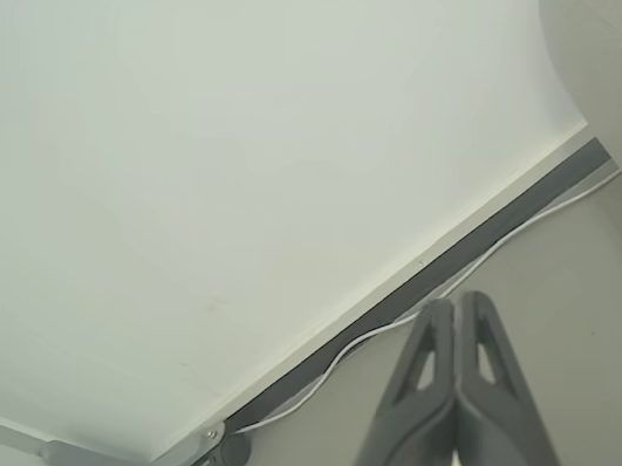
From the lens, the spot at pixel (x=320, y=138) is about 0.719 m away.
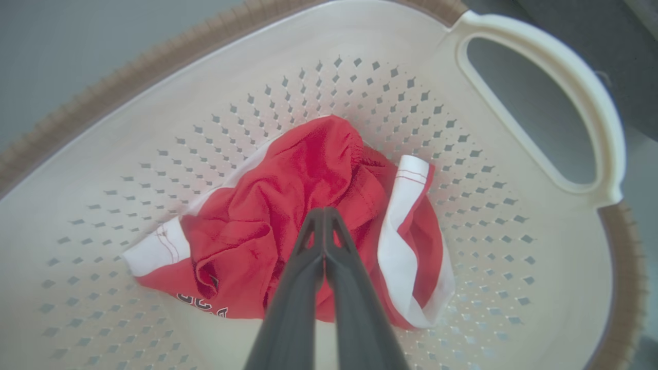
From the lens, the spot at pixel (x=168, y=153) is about 0.155 m away.
